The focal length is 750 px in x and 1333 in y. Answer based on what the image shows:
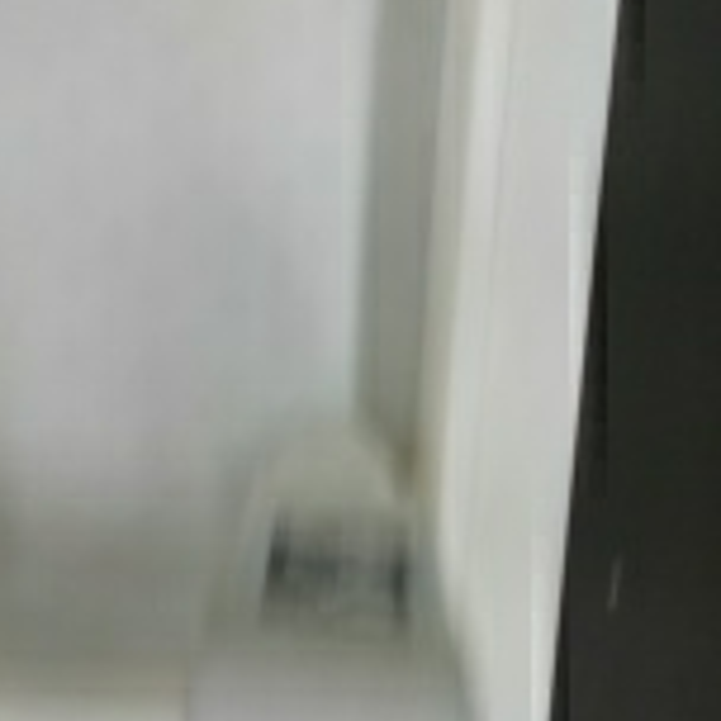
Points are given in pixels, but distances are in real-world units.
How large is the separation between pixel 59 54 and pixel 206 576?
70mm

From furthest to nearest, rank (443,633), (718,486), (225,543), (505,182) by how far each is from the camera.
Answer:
(718,486)
(225,543)
(505,182)
(443,633)

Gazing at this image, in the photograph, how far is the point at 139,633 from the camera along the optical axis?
168 millimetres

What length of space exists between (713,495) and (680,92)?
0.058 m

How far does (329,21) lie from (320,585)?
0.282 ft

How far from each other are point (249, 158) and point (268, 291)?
0.017 meters

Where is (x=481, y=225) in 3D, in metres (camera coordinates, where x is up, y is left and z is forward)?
(0.015, -0.023, 0.146)

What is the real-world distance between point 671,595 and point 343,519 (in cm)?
11.1

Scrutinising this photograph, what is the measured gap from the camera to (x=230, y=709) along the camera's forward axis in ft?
0.262

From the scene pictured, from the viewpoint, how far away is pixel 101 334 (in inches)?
6.35

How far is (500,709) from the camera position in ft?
0.508

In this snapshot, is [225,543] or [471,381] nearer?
[471,381]

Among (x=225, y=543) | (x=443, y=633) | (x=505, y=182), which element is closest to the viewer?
(x=443, y=633)

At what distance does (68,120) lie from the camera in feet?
0.515

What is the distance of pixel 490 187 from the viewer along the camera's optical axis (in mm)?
146

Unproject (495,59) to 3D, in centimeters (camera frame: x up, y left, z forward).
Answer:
(3.2, -2.6, 14.4)

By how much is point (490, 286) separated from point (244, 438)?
0.193 feet

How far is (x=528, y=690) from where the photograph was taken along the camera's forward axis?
156 millimetres

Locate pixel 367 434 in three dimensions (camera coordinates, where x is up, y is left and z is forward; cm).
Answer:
(-1.0, -0.2, 17.2)

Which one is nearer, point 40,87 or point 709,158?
point 40,87

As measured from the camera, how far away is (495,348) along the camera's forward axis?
0.148m

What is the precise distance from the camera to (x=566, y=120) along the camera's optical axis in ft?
0.484
